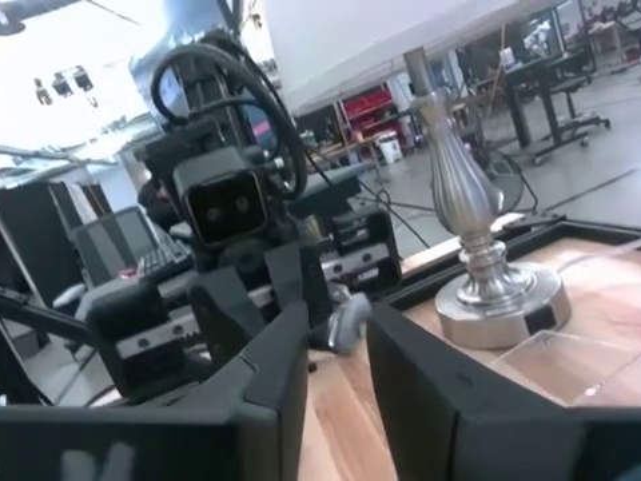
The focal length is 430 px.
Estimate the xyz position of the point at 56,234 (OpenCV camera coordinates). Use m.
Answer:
(-1.978, -0.046, 3.122)

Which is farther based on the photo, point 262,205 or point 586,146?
point 586,146

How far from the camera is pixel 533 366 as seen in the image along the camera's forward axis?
37.3cm

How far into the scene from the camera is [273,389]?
0.208 ft

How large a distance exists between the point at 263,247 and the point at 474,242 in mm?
254

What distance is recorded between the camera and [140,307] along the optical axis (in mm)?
234

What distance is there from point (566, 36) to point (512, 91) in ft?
2.78

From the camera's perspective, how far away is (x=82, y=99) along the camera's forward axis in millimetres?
4199

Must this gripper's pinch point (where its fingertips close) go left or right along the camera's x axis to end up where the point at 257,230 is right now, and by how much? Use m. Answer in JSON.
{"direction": "left", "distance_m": 0.042}

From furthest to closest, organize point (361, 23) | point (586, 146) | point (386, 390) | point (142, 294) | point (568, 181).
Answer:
point (586, 146) > point (568, 181) > point (361, 23) > point (142, 294) > point (386, 390)

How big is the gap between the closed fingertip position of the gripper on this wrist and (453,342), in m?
0.37

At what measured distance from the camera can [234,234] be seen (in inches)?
9.91

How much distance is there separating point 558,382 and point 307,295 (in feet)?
0.76

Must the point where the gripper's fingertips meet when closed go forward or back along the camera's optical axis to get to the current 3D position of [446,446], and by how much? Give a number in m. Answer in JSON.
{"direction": "back", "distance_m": 0.046}

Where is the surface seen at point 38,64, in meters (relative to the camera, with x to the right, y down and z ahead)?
(-2.725, -1.694, 3.996)

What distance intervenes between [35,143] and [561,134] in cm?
528.4

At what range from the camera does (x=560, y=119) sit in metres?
4.52

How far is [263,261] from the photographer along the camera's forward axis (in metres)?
0.25

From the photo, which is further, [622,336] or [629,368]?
[622,336]

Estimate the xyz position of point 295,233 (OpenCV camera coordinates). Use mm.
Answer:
(-15, -4, 260)

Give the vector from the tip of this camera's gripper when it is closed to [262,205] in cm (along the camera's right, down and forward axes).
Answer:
(-3.8, -3.9, 14.1)

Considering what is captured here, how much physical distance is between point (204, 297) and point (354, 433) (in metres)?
0.22

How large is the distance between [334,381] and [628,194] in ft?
10.31

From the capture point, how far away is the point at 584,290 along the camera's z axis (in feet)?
1.49

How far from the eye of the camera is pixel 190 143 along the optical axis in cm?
26.7

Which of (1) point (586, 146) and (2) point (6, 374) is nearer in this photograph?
(2) point (6, 374)

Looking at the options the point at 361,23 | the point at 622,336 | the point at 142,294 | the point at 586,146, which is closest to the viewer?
the point at 142,294
